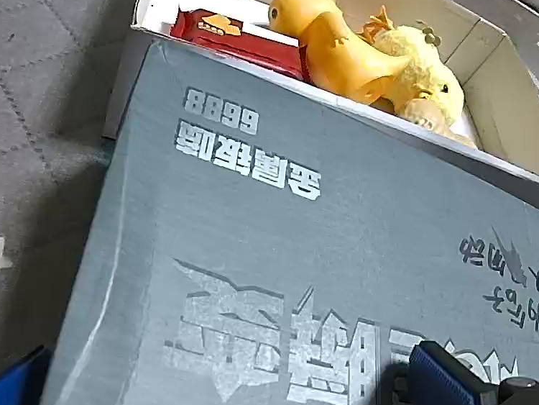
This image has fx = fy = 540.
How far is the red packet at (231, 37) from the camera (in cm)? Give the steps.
Real size: about 7.9 cm
Opposite edges: (177, 19), (305, 62)
Size in the image = sqrt((305 - 177)^2 + (62 - 19)^2) = 135 px
Depth = focal length * real size / size in the image = 540 * 7.9 / 135 = 31.6 cm
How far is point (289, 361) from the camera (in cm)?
13.5
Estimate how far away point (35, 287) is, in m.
0.205
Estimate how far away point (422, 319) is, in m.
0.160
